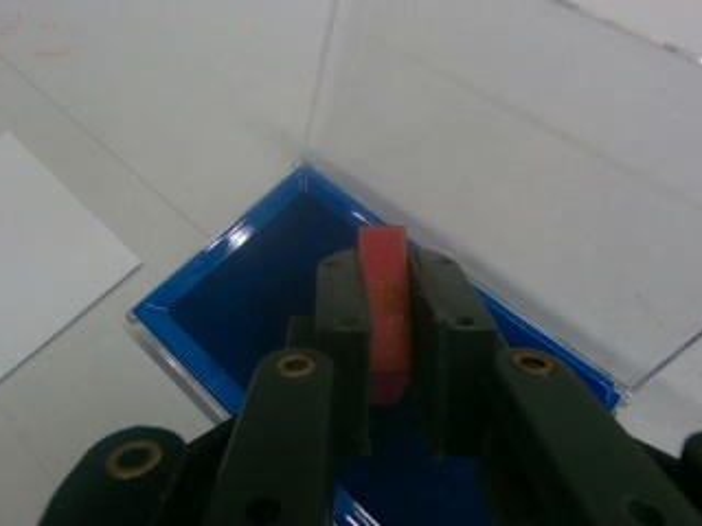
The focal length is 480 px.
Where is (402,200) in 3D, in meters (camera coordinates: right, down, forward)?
(0.021, -0.026, 0.196)

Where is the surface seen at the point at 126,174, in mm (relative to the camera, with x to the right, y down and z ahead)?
(-98, -39, 205)

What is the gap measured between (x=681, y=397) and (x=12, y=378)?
0.740 feet

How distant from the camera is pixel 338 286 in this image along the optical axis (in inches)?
3.60

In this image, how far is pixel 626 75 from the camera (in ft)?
0.752

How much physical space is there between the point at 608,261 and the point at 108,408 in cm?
18.6

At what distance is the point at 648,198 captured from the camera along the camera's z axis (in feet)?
0.638

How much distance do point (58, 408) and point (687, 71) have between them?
30.5cm

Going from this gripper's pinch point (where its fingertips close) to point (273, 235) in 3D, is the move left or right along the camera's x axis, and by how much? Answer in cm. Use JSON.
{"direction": "left", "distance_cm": 3.4}

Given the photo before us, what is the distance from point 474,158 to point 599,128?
0.197 feet

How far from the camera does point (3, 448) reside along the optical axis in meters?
0.151

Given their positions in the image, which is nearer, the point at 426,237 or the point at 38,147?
the point at 426,237

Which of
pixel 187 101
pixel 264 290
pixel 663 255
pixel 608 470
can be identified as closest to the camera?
pixel 608 470

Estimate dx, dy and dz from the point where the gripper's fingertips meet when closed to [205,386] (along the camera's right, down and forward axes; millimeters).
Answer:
(-51, 32, 32)

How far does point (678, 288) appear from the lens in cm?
17.6

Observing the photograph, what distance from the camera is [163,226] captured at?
0.192 metres

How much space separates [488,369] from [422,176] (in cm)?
13.9

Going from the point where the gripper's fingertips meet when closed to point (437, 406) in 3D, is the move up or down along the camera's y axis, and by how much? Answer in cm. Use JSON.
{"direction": "down", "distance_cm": 1.7}

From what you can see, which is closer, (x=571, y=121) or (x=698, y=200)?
(x=698, y=200)

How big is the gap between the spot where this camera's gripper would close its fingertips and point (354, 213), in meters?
0.065

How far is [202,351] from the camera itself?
0.492ft

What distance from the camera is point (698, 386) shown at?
0.159m

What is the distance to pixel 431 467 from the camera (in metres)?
0.134

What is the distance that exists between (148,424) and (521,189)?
6.51 inches

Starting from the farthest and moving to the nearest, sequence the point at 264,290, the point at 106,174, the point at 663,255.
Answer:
the point at 106,174 > the point at 663,255 > the point at 264,290

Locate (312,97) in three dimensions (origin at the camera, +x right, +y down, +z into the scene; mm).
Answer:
(-18, -79, 226)

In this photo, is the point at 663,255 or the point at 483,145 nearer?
the point at 663,255
